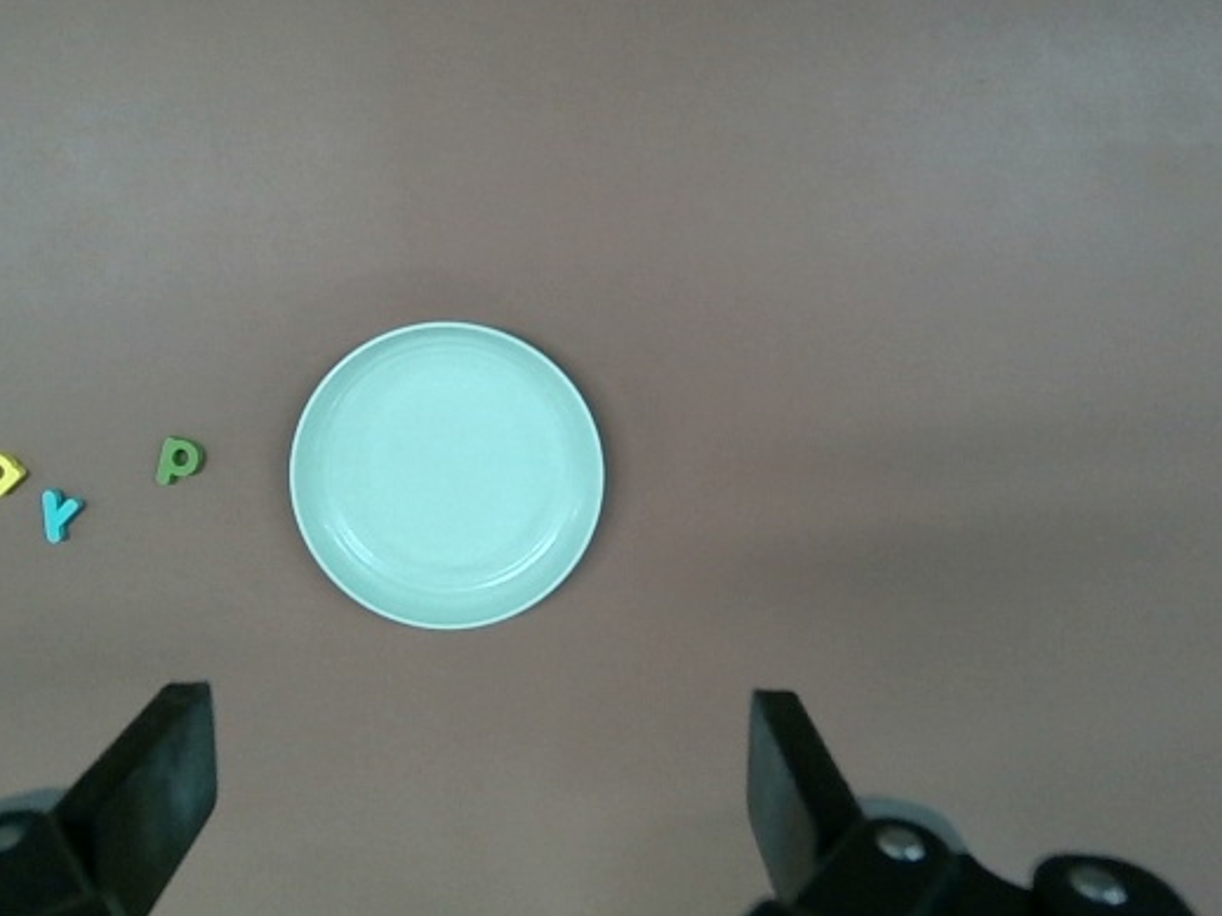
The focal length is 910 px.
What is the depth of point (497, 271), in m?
0.588
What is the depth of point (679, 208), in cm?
58.4
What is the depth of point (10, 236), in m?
0.579
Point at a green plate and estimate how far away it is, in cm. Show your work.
Location: (450, 474)
Endpoints: (290, 476), (603, 476)
Size in pixels = 603 - 290 = 313 px
True size ≈ 19.9 cm
Depth = focal length · true size / size in pixels = 910 · 19.9 / 313 = 57.9 cm
